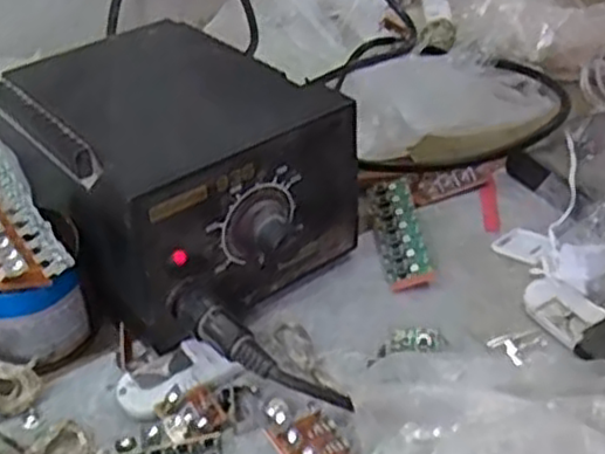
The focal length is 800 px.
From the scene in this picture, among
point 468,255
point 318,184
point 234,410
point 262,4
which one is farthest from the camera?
point 262,4

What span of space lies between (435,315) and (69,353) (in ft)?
0.53

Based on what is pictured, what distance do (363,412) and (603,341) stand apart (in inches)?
4.42

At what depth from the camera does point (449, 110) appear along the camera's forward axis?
43.7cm

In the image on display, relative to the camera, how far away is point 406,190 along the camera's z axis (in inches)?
16.18

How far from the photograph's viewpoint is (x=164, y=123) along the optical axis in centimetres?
32.7

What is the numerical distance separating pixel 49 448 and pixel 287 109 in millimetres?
164

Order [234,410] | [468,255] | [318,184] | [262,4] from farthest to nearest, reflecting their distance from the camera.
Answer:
[262,4]
[468,255]
[318,184]
[234,410]

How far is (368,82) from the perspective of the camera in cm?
46.7

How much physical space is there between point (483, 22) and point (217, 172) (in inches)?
11.54

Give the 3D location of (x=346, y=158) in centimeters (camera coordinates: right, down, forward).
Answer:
(2.0, -3.0, 35.6)

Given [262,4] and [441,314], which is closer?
[441,314]

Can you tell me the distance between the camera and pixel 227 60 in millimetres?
382

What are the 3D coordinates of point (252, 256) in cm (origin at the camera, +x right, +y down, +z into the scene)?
(-2.2, 1.3, 34.8)

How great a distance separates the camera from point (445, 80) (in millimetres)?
463

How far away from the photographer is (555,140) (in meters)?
0.44

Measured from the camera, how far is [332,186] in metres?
0.36

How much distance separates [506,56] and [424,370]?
27.5 centimetres

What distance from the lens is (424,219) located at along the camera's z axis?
403mm

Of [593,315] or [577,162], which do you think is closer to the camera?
[593,315]

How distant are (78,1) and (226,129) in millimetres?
226

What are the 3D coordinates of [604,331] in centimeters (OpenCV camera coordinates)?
(12.9, 4.5, 35.0)

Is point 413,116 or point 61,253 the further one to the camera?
point 413,116
